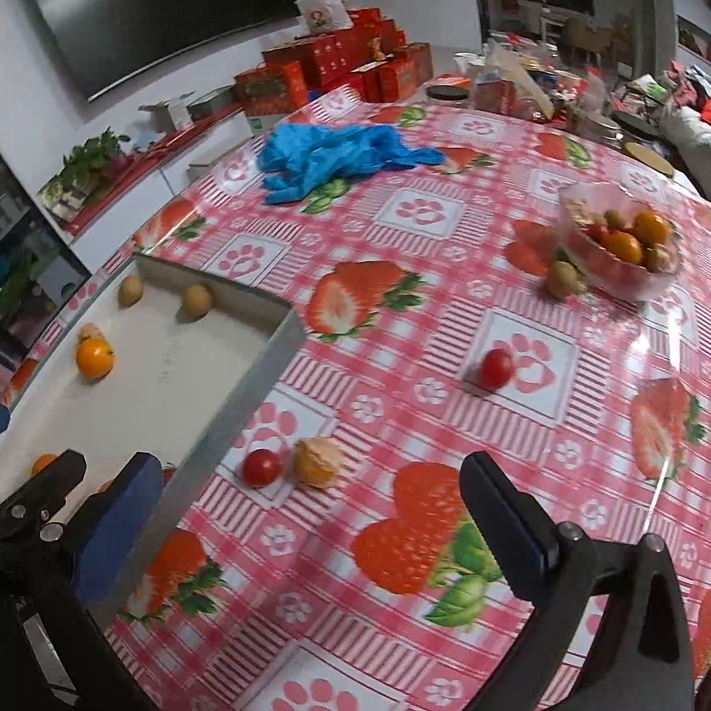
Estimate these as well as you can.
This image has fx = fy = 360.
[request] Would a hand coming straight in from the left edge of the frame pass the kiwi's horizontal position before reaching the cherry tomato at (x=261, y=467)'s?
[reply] No
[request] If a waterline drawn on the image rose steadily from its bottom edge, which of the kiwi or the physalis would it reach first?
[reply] The physalis
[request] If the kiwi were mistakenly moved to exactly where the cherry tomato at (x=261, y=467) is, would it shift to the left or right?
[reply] Left
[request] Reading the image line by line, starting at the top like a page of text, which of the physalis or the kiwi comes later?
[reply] The physalis
